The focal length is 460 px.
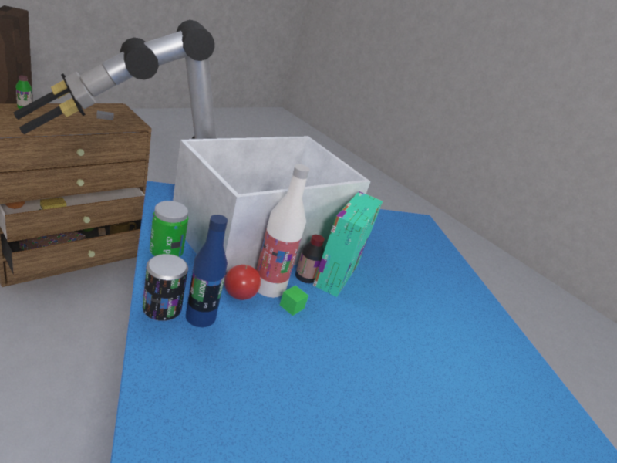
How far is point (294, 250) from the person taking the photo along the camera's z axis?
0.973 m

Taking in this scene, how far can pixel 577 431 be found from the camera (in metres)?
0.924

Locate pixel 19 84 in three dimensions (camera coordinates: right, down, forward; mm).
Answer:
(-1156, -588, 1861)

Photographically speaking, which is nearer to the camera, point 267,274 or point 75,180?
point 267,274

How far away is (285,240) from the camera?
946mm

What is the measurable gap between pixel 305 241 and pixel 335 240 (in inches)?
4.71

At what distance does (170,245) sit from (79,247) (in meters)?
1.205

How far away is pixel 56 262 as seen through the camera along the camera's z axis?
1971 mm

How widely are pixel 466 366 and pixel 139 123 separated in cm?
173.6

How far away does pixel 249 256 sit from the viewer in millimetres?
1028

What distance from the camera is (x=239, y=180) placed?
1225mm

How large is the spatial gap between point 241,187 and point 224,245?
11.99 inches

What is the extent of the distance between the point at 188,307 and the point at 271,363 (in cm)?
19.1

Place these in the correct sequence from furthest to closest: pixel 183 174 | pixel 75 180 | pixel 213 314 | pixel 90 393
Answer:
pixel 75 180
pixel 90 393
pixel 183 174
pixel 213 314

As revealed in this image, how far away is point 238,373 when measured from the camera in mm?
830

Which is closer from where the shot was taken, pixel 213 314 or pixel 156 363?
pixel 156 363

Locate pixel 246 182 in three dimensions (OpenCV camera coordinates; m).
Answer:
(-0.166, -0.131, 1.242)

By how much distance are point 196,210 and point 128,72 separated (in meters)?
0.322

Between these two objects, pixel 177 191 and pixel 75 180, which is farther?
pixel 75 180

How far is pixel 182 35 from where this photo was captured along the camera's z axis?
0.989 meters

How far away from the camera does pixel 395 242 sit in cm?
137.5

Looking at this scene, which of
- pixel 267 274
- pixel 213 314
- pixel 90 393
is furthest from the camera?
pixel 90 393

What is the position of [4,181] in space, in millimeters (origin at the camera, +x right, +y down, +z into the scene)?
(-1169, -191, 1786)
